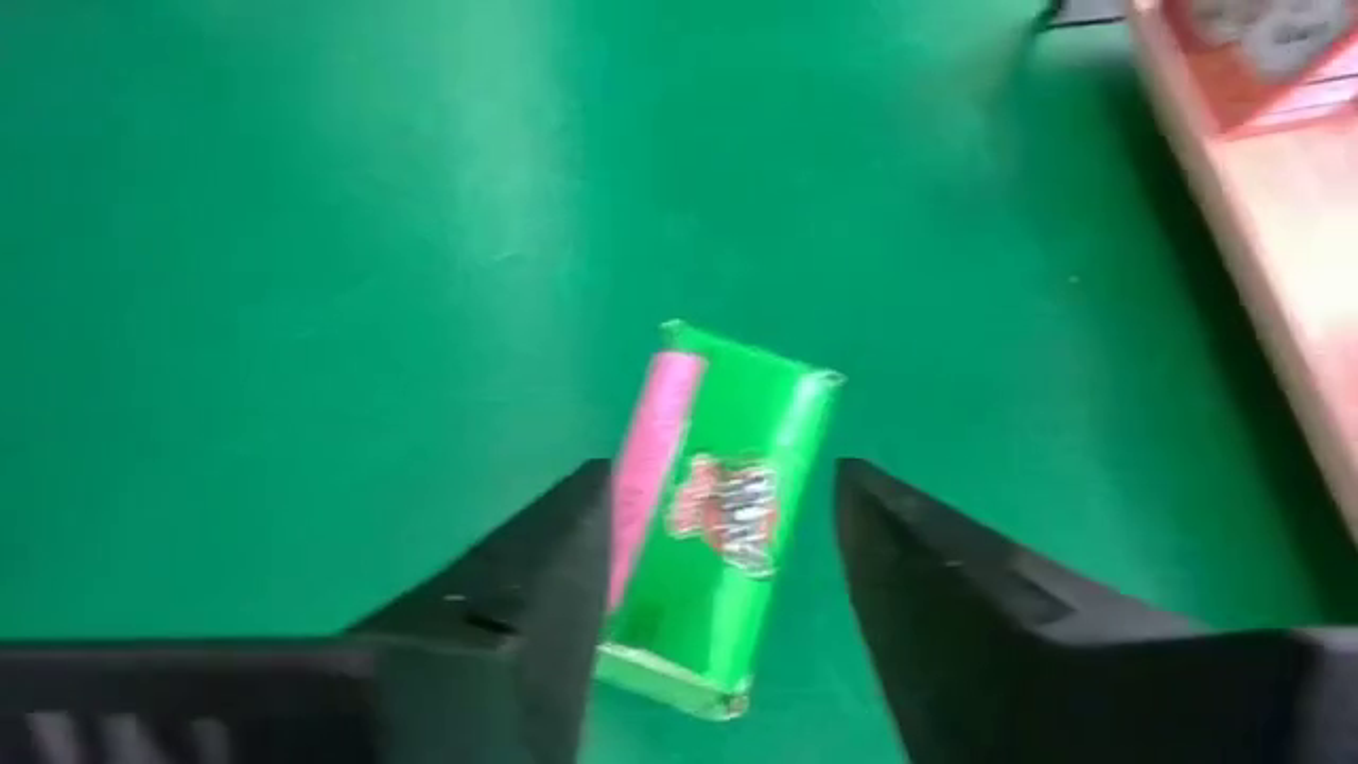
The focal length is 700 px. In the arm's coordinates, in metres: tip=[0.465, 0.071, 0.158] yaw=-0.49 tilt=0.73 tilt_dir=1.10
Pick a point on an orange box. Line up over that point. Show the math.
Orange box: at (1269, 49)
Spot straight below the gripper: (729, 525)
Gap right in the image: about 0.201 m
Gap up in the image: about 0.178 m
Image right, in the arm's axes = (cos(yaw), sin(yaw)) = (cos(-0.49), sin(-0.49)) = (0.882, -0.471)
Image up, in the arm's axes = (-sin(yaw), cos(yaw)) = (0.471, 0.882)
Move = gap right * image right + gap up * image up = 0.201 * (0.882, -0.471) + 0.178 * (0.471, 0.882) = (0.261, 0.062) m
Target = tip + move = (0.465, 0.071) + (0.261, 0.062) = (0.726, 0.133) m
Length of the move = sqrt(0.261^2 + 0.062^2) = 0.268 m
Lined up before moving (within 0.02 m)? 0.268 >= 0.02, so no
